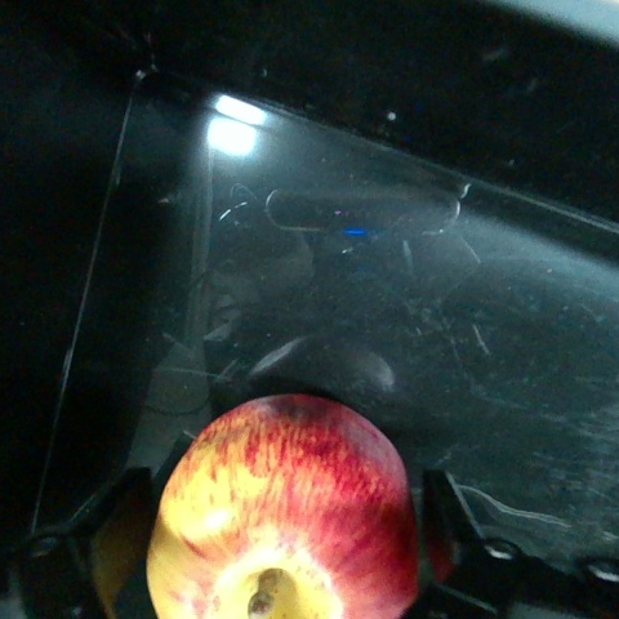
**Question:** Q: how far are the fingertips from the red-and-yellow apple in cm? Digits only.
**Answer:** 5.8

